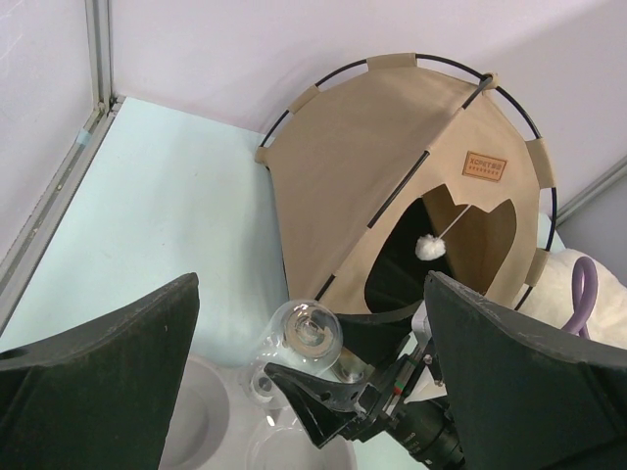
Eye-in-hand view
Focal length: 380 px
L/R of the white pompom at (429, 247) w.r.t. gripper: Right.
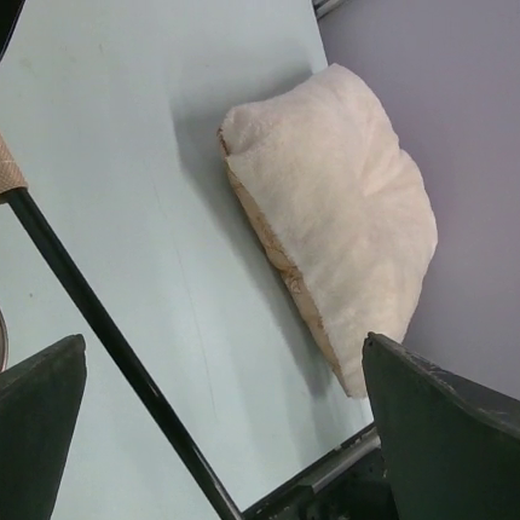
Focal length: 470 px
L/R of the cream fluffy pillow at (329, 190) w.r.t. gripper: Right.
